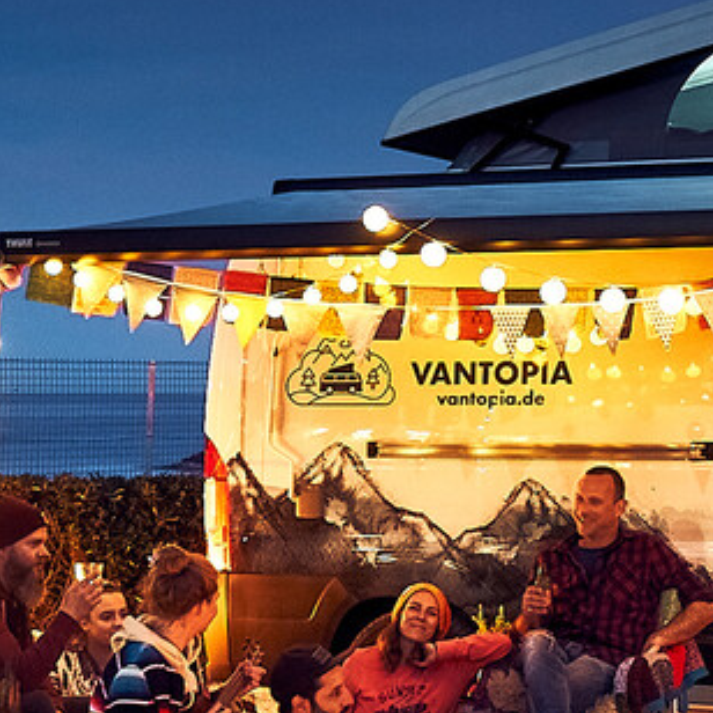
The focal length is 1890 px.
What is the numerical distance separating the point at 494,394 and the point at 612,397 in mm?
484

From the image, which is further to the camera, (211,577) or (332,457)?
(332,457)

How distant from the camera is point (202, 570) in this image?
501 cm

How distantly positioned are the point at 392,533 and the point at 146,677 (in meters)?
2.91

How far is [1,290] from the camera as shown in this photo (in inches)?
268

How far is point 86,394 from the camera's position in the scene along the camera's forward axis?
710 inches

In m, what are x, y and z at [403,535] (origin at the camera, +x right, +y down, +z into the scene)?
(0.19, 0.73, 7.70)

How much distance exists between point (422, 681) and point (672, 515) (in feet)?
5.01

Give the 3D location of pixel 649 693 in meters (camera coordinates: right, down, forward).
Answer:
(0.97, 1.11, 6.26)

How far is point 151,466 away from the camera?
51.1 feet

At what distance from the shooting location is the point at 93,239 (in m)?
6.55

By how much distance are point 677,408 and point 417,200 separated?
1361 millimetres

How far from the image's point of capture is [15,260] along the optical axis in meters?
6.67

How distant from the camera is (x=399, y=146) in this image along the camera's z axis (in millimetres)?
10229

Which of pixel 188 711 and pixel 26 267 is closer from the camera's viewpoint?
pixel 188 711

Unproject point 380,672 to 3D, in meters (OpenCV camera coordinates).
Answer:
(0.08, 1.05, 6.29)

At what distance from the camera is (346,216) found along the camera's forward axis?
6.58 m

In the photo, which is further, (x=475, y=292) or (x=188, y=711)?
(x=475, y=292)

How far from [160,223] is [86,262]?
0.33 metres

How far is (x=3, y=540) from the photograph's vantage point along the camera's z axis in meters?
5.74

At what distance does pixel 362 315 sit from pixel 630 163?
1779 millimetres
